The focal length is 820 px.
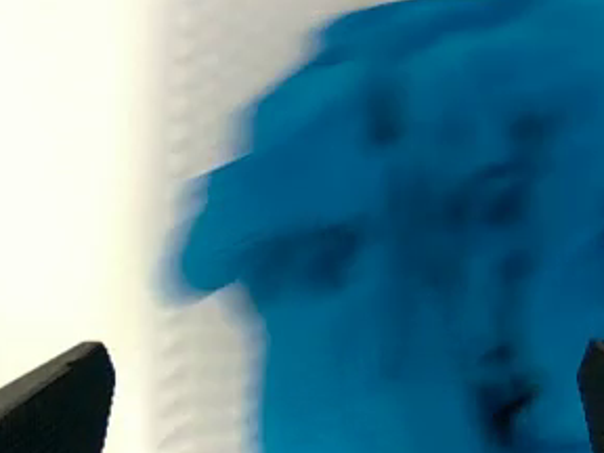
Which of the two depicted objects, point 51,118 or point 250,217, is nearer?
point 250,217

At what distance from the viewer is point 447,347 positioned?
298mm

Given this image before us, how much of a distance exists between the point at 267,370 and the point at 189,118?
150 mm

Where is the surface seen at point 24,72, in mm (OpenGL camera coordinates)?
(-142, 79, -433)

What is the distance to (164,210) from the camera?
1.322ft

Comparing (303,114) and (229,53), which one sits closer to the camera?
(303,114)

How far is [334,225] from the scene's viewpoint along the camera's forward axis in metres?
0.302

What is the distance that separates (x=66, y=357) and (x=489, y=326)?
0.629 ft

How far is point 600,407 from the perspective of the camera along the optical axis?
135 mm

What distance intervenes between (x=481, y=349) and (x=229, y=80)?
0.608ft

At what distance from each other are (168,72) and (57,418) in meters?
0.306

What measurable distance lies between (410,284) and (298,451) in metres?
0.075

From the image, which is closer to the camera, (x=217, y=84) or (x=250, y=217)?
(x=250, y=217)

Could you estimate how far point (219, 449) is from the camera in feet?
1.254

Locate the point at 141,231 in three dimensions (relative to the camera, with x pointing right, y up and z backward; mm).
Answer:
(-78, -3, -405)

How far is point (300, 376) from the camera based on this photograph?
303 mm

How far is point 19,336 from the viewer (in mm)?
417

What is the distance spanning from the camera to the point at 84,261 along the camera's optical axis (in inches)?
16.21

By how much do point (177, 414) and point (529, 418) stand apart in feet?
0.577

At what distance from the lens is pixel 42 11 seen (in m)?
0.433

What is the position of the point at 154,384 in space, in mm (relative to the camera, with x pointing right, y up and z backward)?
(-70, -76, -395)
